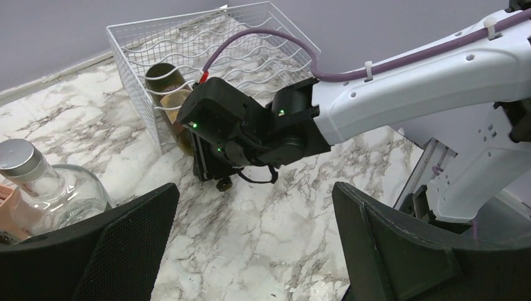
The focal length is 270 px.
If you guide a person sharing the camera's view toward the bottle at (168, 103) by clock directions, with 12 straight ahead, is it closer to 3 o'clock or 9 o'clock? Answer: 9 o'clock
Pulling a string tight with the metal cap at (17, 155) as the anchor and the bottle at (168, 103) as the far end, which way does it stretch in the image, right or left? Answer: right
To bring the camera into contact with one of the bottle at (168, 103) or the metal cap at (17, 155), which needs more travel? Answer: the bottle
